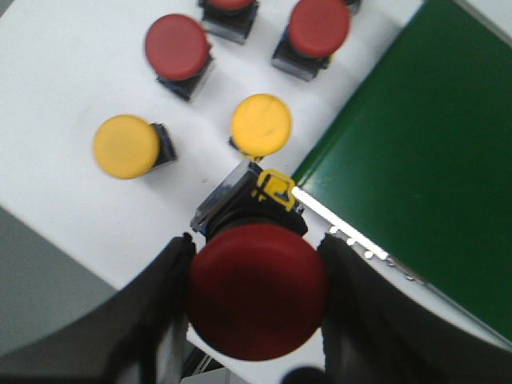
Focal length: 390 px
depth check: the domed red button @ (257,290) vs the yellow button @ (126,143), which is farther
Answer: The yellow button
distance the domed red button @ (257,290) and the yellow button @ (126,143)
A rough figure will do. Spell it out.
Answer: One hundred fifty-eight millimetres
59 millimetres of clearance, enough for the domed red button @ (257,290)? Reply YES or NO.
Answer: YES
